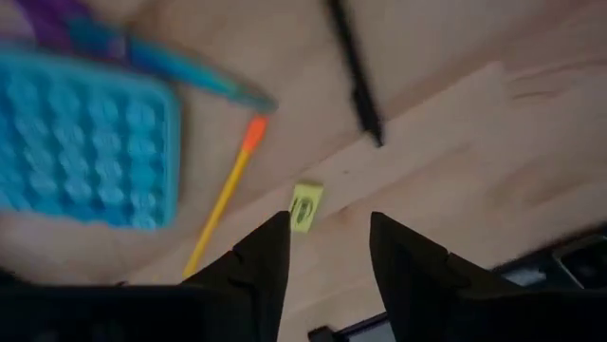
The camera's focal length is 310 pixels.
proximity winner the yellow pencil at (220, 209) vs the black pen at (356, 70) ... the black pen
pixel (573, 131)-pixel (31, 131) closer to camera ... pixel (31, 131)
dist the yellow-green eraser at (303, 206) to the yellow pencil at (220, 209) ... 6 cm
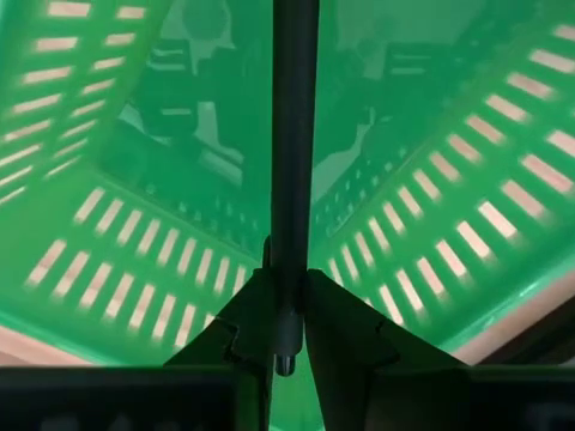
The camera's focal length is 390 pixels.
proximity winner pixel (417, 187) vs the thin dark stick at (294, 143) ... the thin dark stick at (294, 143)
pixel (416, 91)-pixel (26, 317) closer to camera ... pixel (26, 317)
dist the thin dark stick at (294, 143) to pixel (417, 187) ... 5 cm
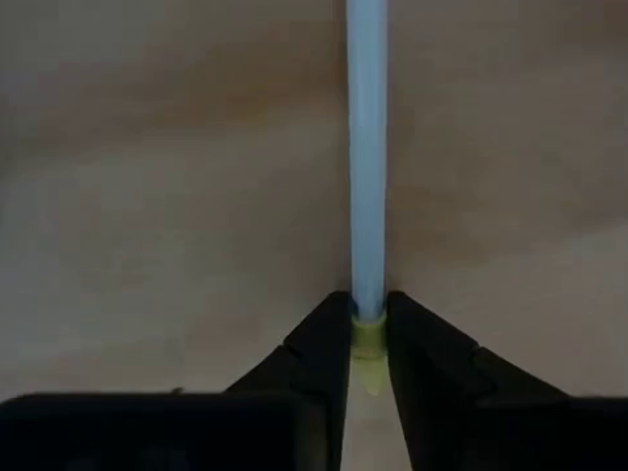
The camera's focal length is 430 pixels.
dist pixel (297, 170) to pixel (217, 274) ... 3 cm
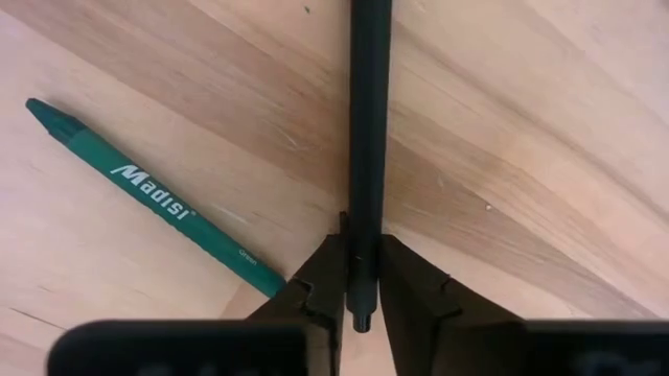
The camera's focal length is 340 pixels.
dist the black pen at (368, 124) to pixel (83, 239) ... 10 cm
